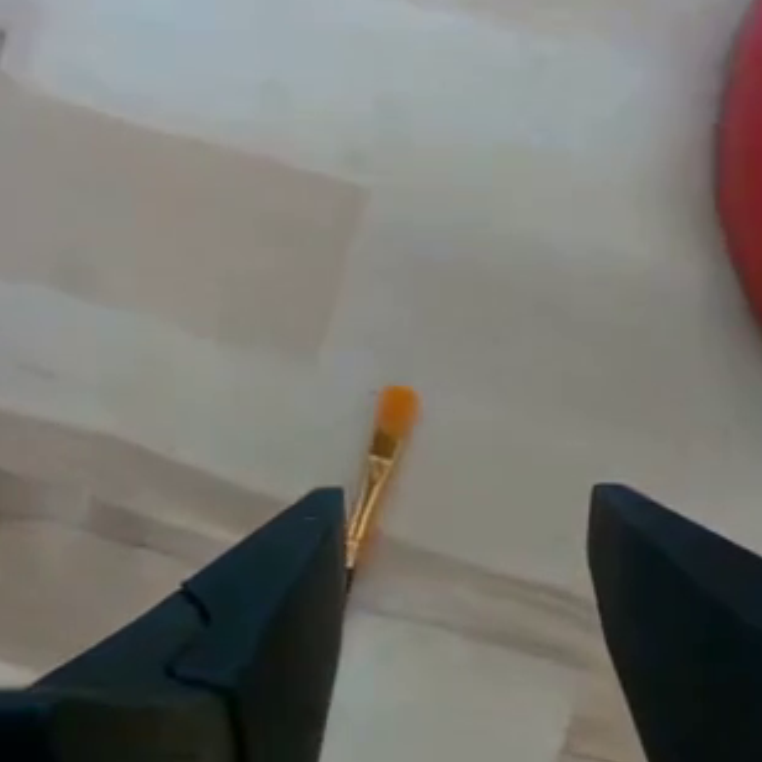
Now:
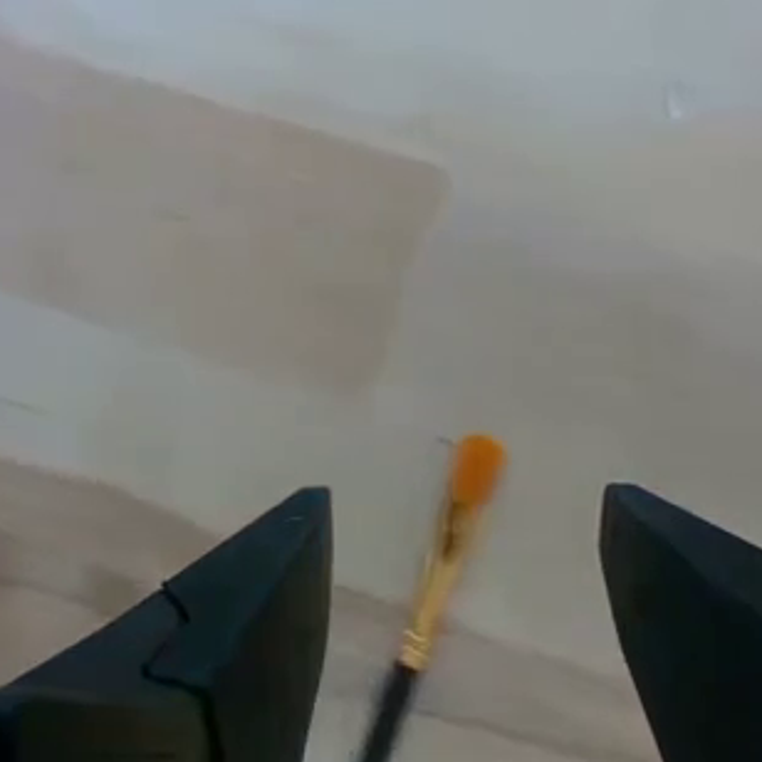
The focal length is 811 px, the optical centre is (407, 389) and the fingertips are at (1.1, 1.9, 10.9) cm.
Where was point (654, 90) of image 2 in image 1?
[520, 129]
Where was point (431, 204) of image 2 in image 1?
[356, 214]
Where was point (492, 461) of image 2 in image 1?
[409, 407]
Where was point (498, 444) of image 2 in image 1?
[413, 393]
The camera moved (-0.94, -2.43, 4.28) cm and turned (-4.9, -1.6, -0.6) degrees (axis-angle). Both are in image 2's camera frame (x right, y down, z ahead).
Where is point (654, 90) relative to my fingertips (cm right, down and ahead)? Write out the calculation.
Same point in image 1: (520, 129)
Lens distortion: small
Corrected for the turn = (520, 129) rotated by (4.9, 1.6, 0.6) degrees = (550, 50)
Parallax in x = 550 - 654 = -104 px
Pixels from centre = 550 - 407 = 143 px
Depth = (focal length × move right - pixels from centre × move ahead) / parallax = (811 × (-0.94) - 143 × 4.28) / (-104) = (-762.34 - 612.04) / (-104) = -1374.38 / (-104) = 13.2 cm
Right of the camera = (x - centre x) × depth / focal length = (654 - 407) × 13.2 / 811 = 4.0 cm
Down from the camera = (y - centre y) × depth / focal length = (90 - 389) × 13.2 / 811 = -4.9 cm
Offset = (right, down, depth) - fingertips = (4.0, -4.9, 13.2) - (1.1, 1.9, 10.9) = (2.9, -6.8, 2.3) cm
Is that point where the fingertips would close? no
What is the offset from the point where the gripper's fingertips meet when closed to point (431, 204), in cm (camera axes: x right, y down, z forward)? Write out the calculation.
Same point in image 1: (356, 214)
Lens distortion: small
Corrected for the turn = (356, 214) rotated by (4.9, 1.6, 0.6) degrees = (380, 140)
Parallax in y = 140 - 204 = -64 px
Pixels from centre = 140 - 389 = -249 px
Depth = (focal length × move down - pixels from centre × move ahead) / parallax = (811 × (-2.43) - (-249) × 4.28) / (-64) = (-1970.73 - (-1065.72)) / (-64) = -905.01 / (-64) = 14.1 cm
Right of the camera = (x - centre x) × depth / focal length = (431 - 407) × 14.1 / 811 = 0.4 cm
Down from the camera = (y - centre y) × depth / focal length = (204 - 389) × 14.1 / 811 = -3.2 cm
Offset = (right, down, depth) - fingertips = (0.4, -3.2, 14.1) - (1.1, 1.9, 10.9) = (-0.7, -5.1, 3.2) cm
Is that point where the fingertips would close? no
